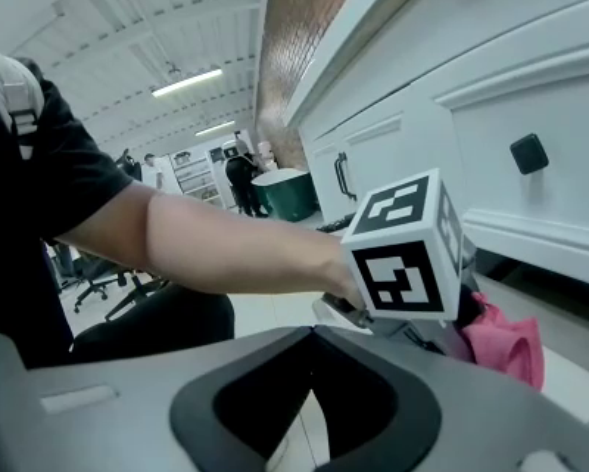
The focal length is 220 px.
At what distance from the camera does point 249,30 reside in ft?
8.492

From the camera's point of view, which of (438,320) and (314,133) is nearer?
(438,320)

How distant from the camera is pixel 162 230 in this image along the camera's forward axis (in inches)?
8.94

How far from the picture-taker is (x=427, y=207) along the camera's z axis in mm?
112

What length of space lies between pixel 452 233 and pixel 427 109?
0.197 m

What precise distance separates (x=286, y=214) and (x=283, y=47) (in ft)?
6.212

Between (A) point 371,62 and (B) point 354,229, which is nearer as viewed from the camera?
(B) point 354,229

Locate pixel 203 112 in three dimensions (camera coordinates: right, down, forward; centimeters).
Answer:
(-227.0, -297.5, 483.5)

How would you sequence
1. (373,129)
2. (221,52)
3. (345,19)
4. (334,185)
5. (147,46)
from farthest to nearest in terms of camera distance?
1. (221,52)
2. (147,46)
3. (334,185)
4. (373,129)
5. (345,19)

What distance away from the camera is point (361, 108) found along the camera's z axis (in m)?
0.367

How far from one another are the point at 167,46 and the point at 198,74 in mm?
976

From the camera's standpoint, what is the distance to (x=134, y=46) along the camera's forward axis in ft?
7.070

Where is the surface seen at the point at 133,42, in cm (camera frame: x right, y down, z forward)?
(-227.8, -257.4, 205.0)

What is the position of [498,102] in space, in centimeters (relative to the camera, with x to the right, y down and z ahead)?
(18.9, -12.2, 13.7)

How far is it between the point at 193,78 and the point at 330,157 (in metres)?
4.386

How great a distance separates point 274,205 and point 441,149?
252.1 centimetres

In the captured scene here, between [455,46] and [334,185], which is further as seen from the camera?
[334,185]

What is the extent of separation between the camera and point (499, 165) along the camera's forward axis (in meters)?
0.166

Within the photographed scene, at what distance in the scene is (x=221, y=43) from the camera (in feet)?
9.082

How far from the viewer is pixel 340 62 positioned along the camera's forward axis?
13.10 inches

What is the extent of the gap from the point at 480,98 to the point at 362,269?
0.208m

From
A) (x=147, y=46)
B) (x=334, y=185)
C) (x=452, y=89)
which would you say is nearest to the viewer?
(x=452, y=89)

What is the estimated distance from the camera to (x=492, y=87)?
0.134 m
